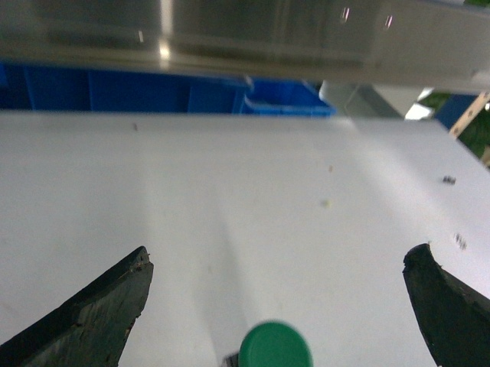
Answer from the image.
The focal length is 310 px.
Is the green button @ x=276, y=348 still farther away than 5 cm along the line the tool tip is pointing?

No.

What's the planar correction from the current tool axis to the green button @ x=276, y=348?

Right 0.5 cm / down 8.7 cm.

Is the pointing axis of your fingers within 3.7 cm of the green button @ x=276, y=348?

No.

